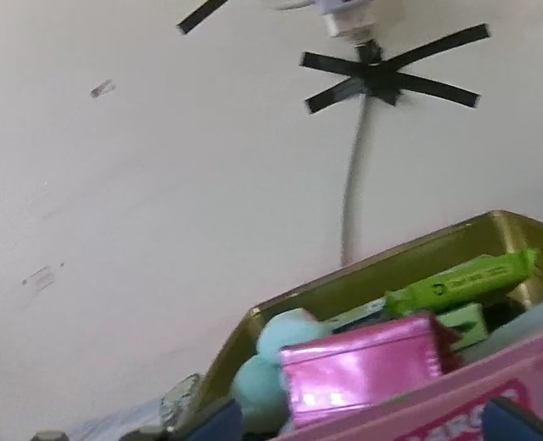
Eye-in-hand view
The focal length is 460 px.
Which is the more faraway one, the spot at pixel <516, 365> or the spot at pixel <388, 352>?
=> The spot at pixel <388, 352> is more distant.
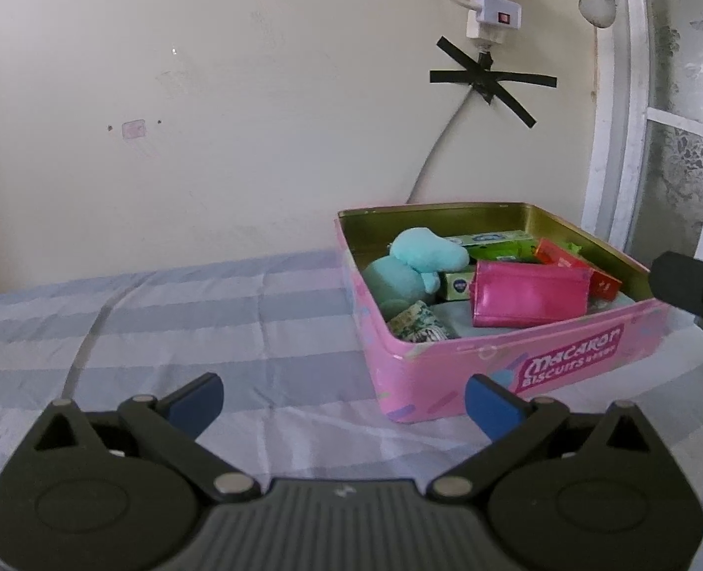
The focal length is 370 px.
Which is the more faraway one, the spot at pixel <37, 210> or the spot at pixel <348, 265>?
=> The spot at pixel <37, 210> is more distant.
